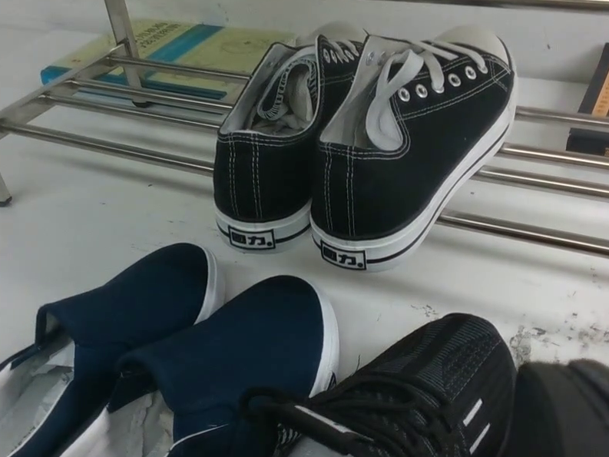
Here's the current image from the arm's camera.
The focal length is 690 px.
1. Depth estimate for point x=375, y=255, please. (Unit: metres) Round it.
It's about 0.42 metres away.
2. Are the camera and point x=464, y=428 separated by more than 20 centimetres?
Yes
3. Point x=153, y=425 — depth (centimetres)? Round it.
Maybe 37 centimetres.
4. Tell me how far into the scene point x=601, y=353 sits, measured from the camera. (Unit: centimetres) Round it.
Close to 44 centimetres.
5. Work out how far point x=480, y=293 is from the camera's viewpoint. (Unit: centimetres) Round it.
I'd say 50 centimetres.
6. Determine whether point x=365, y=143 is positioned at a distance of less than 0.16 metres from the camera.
No
